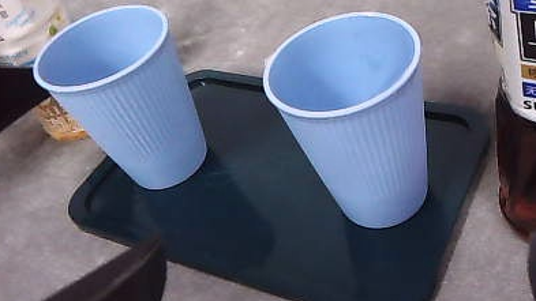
Please estimate how far the tray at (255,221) lies ahead of the gripper tips along its pointing axis. (in cm) No need to be exact. 23 cm
Tell me how much farther the gripper must advance to line up with the cup at (112,53). (in cm) No need to be exact. 30 cm
need to line the fingers up with the tray, which way, left or right? left
Whether the cup at (112,53) is to the gripper's right. Answer yes or no. no
